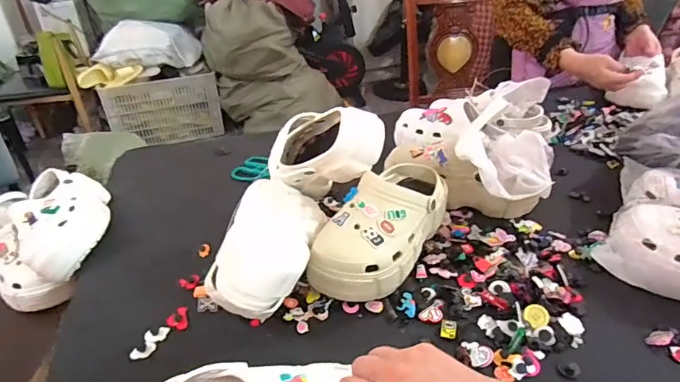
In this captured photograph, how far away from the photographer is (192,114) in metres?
2.683

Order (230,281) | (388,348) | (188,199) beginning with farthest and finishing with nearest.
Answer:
(188,199)
(230,281)
(388,348)

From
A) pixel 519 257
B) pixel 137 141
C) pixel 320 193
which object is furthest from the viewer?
pixel 137 141

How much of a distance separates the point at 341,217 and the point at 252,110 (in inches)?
84.29

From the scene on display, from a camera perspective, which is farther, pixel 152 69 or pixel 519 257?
pixel 152 69

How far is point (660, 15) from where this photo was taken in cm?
163.3

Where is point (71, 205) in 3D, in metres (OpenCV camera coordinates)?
(-0.429, 0.023, 0.728)

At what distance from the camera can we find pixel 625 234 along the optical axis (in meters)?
0.614

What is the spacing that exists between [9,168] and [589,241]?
1.583 m

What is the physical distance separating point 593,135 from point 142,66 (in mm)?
2320

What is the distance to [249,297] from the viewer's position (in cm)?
50.5

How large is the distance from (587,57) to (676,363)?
0.690m

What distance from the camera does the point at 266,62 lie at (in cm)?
248.2

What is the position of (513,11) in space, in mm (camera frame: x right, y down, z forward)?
(404, -417, 1056)

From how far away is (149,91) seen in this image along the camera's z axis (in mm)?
2559

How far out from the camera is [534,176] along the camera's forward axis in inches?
27.19

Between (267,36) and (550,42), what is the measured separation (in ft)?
5.650

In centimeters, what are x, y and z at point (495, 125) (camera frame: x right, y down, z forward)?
(29.8, -12.5, 86.9)

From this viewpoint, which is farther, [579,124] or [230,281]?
[579,124]

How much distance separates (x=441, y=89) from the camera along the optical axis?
6.569 ft

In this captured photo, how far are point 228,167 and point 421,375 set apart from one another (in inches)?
29.99

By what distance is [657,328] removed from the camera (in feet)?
1.803

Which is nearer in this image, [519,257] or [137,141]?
[519,257]
